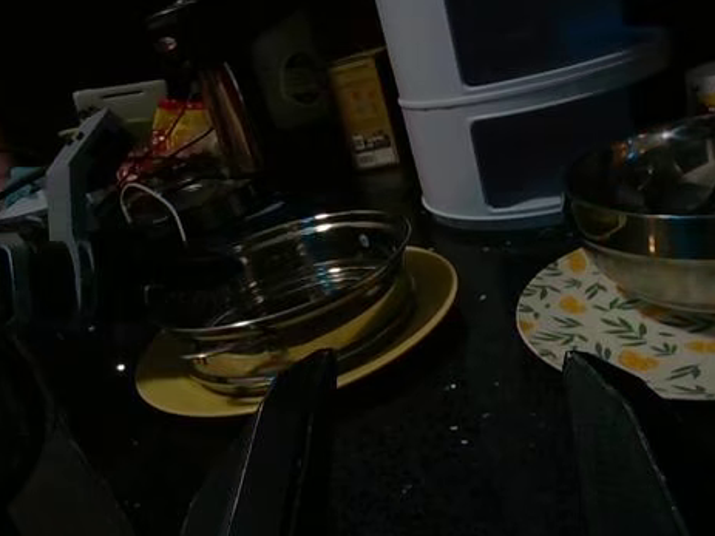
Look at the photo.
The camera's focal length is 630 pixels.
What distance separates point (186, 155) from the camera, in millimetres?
1010 millimetres.
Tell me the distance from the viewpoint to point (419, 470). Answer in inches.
10.6 inches.
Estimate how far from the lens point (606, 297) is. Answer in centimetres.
34.3 centimetres.
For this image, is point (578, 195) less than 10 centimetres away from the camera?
Nope.
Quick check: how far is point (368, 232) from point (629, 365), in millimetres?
203 millimetres.
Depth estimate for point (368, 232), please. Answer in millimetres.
429 millimetres.
